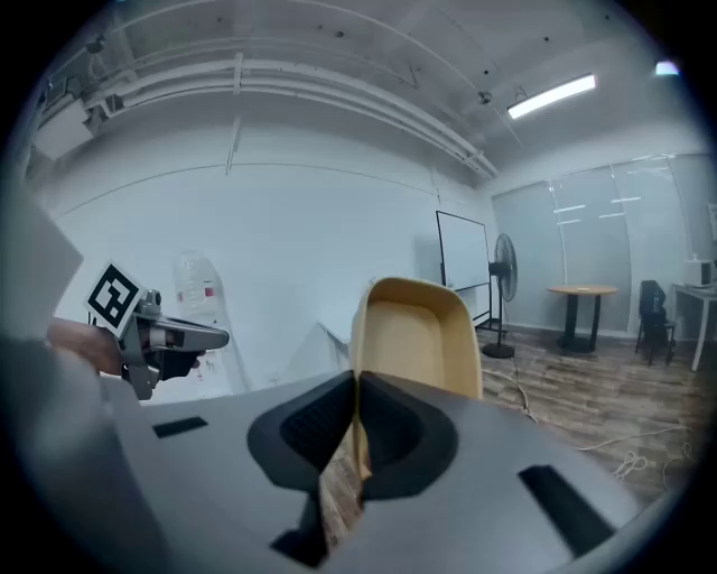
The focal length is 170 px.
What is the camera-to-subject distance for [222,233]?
41.51 inches

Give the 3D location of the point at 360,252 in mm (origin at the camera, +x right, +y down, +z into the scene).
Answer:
(-17, -339, 1582)

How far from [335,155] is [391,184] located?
71.0cm

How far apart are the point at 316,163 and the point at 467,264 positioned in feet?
6.80

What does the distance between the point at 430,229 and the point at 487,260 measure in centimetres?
113.7

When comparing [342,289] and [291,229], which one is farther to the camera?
[342,289]

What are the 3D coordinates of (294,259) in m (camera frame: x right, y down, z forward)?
(-0.551, -0.236, 1.312)

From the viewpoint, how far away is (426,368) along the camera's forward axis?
5.97 inches

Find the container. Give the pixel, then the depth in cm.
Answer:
(420, 336), 15.6 cm

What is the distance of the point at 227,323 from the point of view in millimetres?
1068

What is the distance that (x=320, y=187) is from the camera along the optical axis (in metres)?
1.41

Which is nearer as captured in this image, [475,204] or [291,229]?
[291,229]

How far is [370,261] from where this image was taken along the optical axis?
1.63m

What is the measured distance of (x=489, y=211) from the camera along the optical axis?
2.65m

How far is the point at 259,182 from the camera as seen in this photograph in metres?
1.16

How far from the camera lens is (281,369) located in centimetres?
125.7

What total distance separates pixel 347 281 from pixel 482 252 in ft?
6.79

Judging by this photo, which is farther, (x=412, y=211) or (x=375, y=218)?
(x=412, y=211)
